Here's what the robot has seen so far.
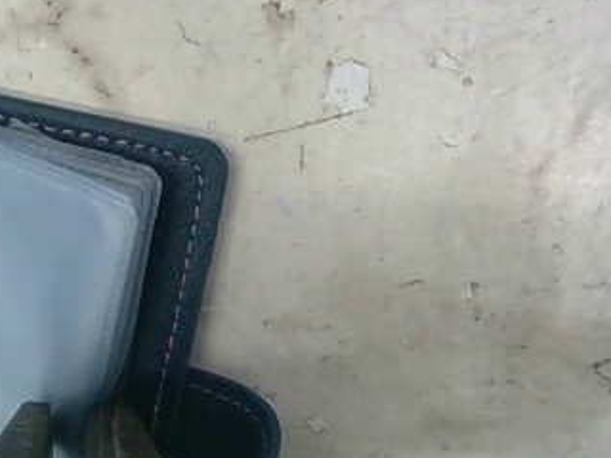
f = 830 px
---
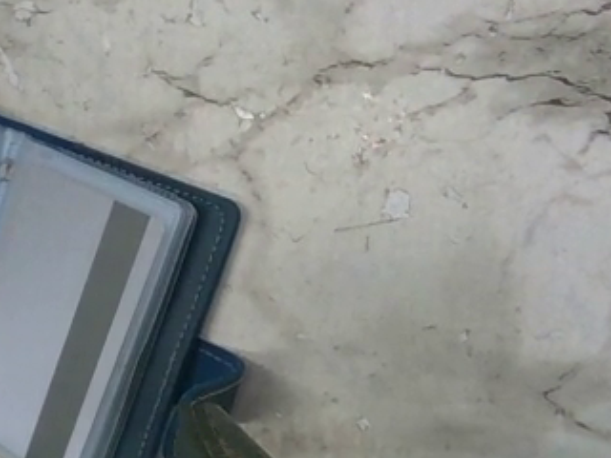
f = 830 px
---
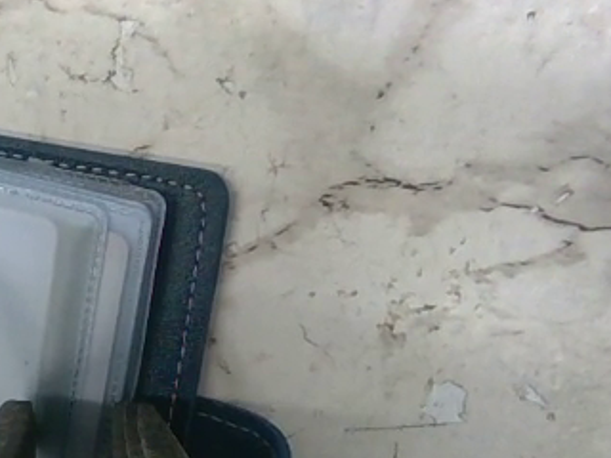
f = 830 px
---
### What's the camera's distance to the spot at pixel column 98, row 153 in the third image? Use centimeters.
Approx. 14.3 centimetres

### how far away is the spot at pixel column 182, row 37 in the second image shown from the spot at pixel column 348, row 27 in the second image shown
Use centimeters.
Approx. 4.7 centimetres

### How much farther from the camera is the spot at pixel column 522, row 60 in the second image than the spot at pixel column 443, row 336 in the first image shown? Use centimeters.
7.7 centimetres

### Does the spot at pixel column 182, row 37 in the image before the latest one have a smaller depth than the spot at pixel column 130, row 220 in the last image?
No

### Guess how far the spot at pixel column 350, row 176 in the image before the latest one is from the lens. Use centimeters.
Approx. 22.8 centimetres

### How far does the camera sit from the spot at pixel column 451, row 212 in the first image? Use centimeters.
Approx. 13.4 centimetres

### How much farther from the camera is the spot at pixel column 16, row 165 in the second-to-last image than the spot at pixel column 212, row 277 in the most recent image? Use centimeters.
10.1 centimetres

